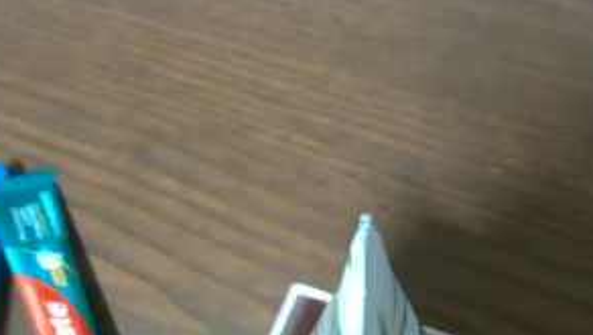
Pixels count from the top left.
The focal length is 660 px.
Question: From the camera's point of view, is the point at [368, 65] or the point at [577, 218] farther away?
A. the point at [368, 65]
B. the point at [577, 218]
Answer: A

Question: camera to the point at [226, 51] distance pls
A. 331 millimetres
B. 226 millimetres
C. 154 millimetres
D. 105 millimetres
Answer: A

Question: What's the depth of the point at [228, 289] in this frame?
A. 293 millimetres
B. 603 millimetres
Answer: A

